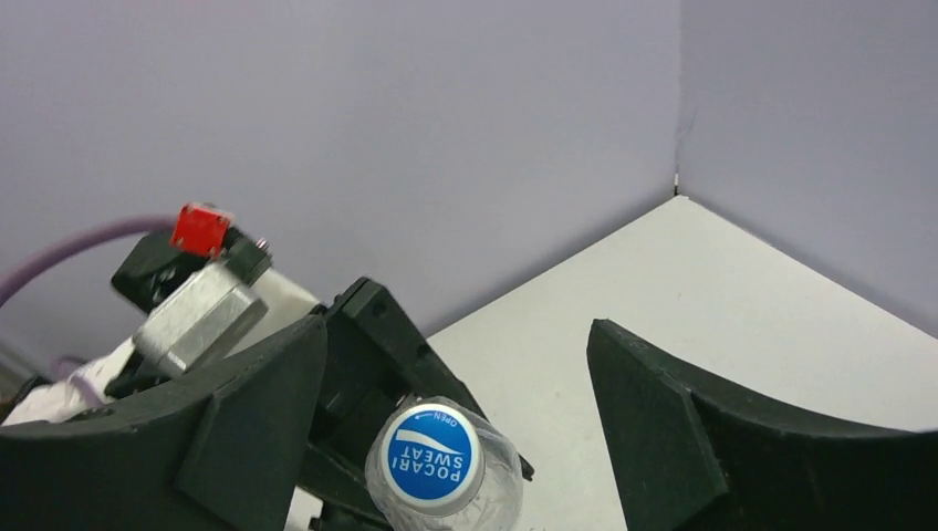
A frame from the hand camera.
Distance from the end of the fingers to the bottle at pixel column 444, row 464, please. No need to be exact.
=> 4 cm
